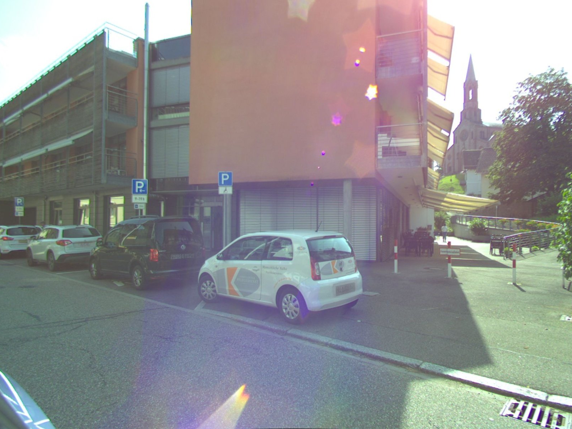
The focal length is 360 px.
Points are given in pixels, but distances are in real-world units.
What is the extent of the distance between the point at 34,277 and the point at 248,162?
25.1 ft

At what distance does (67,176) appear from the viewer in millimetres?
23660

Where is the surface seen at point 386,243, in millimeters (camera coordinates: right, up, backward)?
(4164, -1155, -14652)

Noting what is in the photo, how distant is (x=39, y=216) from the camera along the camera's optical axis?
2688 centimetres

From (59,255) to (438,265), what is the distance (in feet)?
45.0

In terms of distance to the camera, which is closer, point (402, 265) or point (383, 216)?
point (402, 265)

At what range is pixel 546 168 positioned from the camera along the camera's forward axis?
3598 centimetres

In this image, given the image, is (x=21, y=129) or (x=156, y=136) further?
(x=21, y=129)

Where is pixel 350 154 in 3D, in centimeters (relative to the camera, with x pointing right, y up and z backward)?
(217, 195, -1181)

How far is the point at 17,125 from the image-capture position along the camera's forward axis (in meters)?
29.0

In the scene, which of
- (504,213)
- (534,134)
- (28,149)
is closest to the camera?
(28,149)

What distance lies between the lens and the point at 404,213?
1047 inches

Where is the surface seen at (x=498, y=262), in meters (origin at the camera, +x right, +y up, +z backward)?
(9.12, -2.01, -15.07)

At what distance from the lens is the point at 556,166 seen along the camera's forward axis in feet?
112

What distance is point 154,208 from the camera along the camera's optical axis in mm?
18615

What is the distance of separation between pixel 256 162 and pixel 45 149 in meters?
14.5

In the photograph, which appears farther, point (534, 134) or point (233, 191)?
point (534, 134)

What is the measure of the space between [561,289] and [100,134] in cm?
1830

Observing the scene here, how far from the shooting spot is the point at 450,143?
15486 millimetres

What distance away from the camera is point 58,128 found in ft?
67.7

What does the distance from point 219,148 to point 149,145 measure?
21.0 ft

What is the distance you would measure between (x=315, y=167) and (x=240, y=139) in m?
3.16

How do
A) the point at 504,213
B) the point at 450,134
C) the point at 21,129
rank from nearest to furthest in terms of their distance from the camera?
the point at 450,134 → the point at 21,129 → the point at 504,213
